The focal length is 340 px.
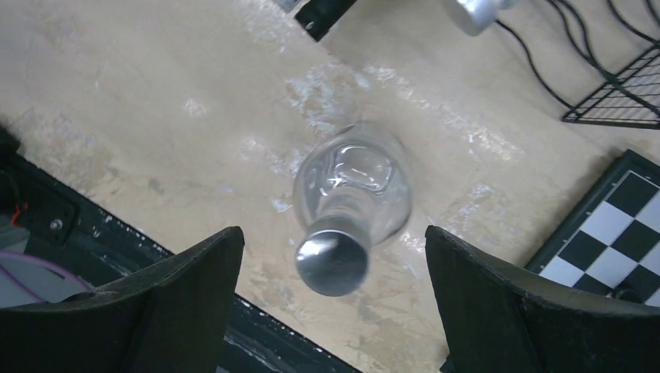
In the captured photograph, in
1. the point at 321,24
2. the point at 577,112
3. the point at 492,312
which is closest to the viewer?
the point at 492,312

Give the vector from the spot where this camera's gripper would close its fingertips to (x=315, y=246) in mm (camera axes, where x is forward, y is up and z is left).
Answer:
(1, 2, 7)

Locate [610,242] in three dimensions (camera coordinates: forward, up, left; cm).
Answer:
(34.4, -5.3, -28.3)

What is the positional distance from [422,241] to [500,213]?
0.09 meters

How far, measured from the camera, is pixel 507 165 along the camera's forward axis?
1.176 ft

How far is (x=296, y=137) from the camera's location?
1.251 ft

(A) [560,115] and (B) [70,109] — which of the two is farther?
(B) [70,109]

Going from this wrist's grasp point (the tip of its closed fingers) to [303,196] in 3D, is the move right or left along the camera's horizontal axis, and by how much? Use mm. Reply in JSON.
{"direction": "left", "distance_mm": 22}

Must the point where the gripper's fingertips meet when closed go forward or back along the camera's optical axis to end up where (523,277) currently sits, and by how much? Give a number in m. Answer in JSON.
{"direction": "back", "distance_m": 0.052}

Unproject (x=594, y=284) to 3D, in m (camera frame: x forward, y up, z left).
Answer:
(0.357, -0.100, -0.276)

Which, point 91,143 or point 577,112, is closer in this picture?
point 577,112

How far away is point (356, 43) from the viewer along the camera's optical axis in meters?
0.35

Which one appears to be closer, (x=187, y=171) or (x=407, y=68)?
(x=407, y=68)

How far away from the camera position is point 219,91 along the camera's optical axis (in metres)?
0.38

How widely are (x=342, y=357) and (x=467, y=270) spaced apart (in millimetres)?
395

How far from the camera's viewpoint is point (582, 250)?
0.35 m

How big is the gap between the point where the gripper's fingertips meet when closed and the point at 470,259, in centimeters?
5.9

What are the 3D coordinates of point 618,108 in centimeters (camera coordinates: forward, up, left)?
(32.7, 8.1, -27.6)

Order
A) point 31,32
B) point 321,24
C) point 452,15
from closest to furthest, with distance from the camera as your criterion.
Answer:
point 452,15, point 321,24, point 31,32

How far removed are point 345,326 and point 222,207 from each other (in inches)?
8.65

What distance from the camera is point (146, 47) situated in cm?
37.7

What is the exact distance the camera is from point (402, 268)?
406 mm

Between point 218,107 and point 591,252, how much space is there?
434 millimetres

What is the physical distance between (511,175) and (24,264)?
0.65 m

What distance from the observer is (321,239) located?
0.15 metres

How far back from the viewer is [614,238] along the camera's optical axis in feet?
1.12

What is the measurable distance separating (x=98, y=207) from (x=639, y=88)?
62.8cm
